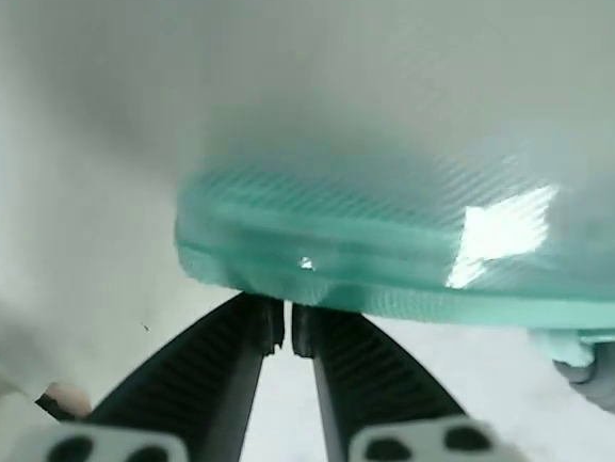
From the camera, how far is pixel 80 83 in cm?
12.6

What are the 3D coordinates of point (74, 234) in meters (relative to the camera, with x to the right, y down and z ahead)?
(-0.075, 0.001, 0.154)

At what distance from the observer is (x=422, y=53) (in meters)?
0.12

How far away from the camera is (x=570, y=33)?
4.34 inches

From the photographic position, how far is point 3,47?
121 mm

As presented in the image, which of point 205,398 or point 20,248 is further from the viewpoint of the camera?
point 20,248

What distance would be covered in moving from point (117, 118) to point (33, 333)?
10.0 centimetres

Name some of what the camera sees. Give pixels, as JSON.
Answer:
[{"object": "pouch", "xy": [382, 249]}]

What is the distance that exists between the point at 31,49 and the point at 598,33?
136 mm

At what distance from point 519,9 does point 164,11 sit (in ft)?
0.27

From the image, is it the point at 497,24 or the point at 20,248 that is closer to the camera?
the point at 497,24

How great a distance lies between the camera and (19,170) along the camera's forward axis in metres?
0.14

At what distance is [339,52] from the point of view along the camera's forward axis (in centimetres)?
11.7

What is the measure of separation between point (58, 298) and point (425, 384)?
130 millimetres

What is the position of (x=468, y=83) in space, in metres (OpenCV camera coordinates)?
(0.039, -0.036, 0.119)

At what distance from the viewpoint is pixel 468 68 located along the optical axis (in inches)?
4.58

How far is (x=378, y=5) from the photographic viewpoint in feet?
0.36
